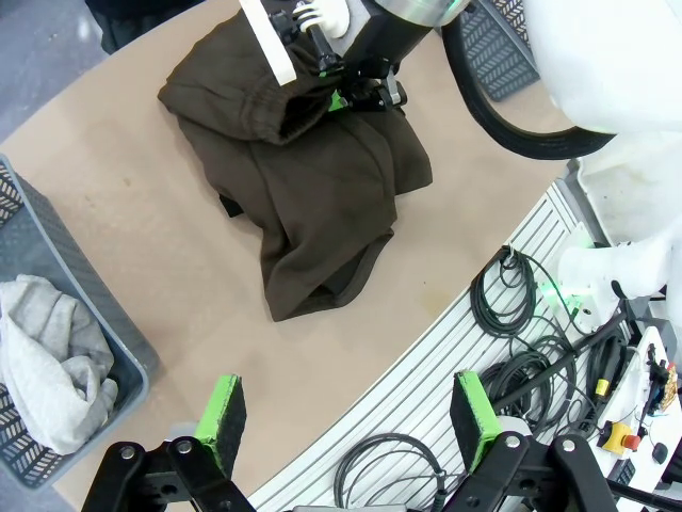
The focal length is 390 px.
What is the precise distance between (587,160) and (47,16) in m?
2.762

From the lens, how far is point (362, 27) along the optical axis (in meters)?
0.237

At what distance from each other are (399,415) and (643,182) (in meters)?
1.686

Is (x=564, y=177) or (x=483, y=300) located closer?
(x=483, y=300)

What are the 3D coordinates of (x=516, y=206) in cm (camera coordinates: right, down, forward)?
(29.6, -8.4, 59.5)

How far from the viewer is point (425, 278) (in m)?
0.531

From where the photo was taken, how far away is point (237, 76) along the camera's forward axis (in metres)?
0.356

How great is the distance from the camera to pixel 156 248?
1.423 ft

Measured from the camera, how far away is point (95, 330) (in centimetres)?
36.0

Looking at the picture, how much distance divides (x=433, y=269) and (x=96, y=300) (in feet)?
1.405

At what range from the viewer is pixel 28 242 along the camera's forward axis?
379mm

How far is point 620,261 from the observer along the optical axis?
626 mm

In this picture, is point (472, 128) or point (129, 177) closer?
point (129, 177)

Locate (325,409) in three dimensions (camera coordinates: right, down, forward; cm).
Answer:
(-1.8, 19.7, 47.3)

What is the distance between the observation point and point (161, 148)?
445 millimetres

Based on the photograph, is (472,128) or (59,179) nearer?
(59,179)

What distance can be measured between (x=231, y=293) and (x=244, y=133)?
0.640 feet

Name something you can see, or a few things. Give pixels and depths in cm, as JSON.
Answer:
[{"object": "trousers", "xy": [308, 191], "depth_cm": 38.3}]
